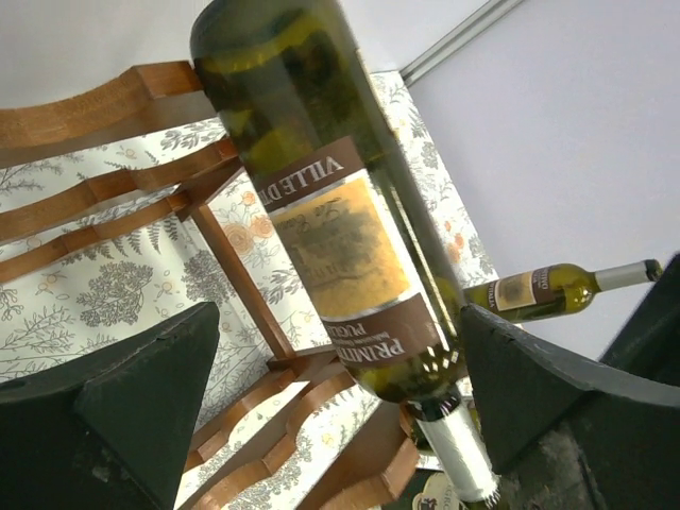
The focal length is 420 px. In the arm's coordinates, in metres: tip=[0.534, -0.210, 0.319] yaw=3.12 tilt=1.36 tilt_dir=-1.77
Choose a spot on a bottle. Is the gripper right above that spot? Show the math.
Bottle: pixel (279, 69)
Spot straight below the gripper: (122, 389)
Error right in the picture ≈ -0.034 m, after correcting for the viewing angle (in raw pixels, the point is right of the landing spot)
Error up in the picture ≈ 0.093 m
Picture right, in the arm's axes = (cos(yaw), sin(yaw)) = (cos(3.12), sin(3.12)) = (-1.000, 0.022)
Picture up, in the arm's axes = (-sin(yaw), cos(yaw)) = (-0.022, -1.000)
Move = error right × picture right + error up × picture up = -0.034 × (-1.000, 0.022) + 0.093 × (-0.022, -1.000) = (0.032, -0.094) m
Target = tip + move = (0.534, -0.210) + (0.032, -0.094) = (0.566, -0.304) m
Length of the move = √(0.032² + (-0.094)²) = 0.099 m
Lined up (within 0.02 m)? 0.099 ≥ 0.02, so no
